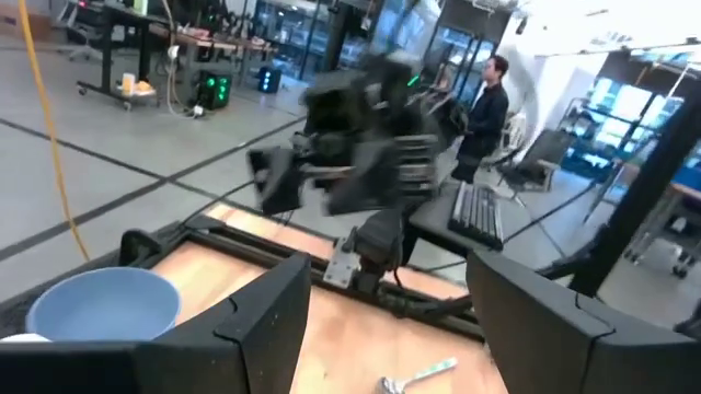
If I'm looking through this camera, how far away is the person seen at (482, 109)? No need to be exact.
332 centimeters
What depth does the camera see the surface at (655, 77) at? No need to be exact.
406 centimeters
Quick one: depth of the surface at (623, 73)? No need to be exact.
415 centimeters
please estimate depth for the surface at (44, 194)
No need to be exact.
206 centimeters
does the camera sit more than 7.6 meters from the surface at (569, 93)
no
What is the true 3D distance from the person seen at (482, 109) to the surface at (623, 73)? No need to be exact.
225 centimeters
